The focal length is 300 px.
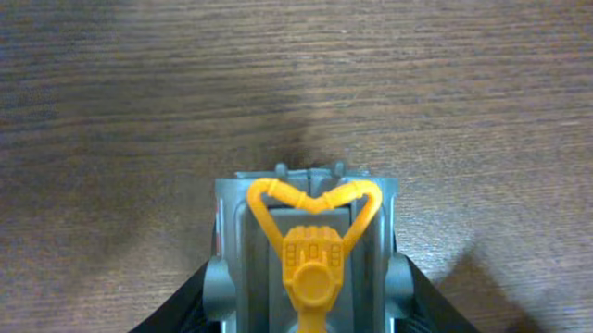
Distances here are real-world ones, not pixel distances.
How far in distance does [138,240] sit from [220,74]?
8.1 centimetres

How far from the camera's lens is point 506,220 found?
138 mm

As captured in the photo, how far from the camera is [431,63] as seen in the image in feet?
0.455

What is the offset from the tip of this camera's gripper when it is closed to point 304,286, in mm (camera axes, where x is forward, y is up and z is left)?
(-38, 12, -2)

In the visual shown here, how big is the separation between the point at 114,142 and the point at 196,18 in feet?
0.216

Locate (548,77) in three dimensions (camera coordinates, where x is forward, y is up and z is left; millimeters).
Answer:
(143, 42, -123)

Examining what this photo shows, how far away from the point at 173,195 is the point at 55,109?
63mm

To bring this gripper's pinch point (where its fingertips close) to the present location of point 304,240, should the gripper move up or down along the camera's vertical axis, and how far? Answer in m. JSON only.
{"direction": "up", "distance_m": 0.020}

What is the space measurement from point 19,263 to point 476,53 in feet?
0.735

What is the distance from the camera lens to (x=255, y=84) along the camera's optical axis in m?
0.133

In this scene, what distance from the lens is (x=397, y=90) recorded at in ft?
0.449

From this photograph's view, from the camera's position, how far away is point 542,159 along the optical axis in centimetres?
14.0

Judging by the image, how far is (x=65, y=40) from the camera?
0.129m

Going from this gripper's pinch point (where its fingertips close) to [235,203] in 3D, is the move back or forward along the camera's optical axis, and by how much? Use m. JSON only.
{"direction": "back", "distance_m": 0.019}

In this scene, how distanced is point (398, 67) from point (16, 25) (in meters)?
0.168

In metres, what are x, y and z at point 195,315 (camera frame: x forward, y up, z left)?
(0.062, -0.031, 0.021)

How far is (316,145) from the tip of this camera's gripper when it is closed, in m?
0.059

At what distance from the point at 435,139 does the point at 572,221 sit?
77mm

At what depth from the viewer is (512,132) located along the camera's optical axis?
0.459 feet

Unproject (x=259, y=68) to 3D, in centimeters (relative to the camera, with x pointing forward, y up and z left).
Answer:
(13.3, 4.3, 1.5)

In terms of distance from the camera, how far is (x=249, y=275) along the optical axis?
0.075 meters

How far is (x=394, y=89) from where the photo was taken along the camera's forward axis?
0.137 m
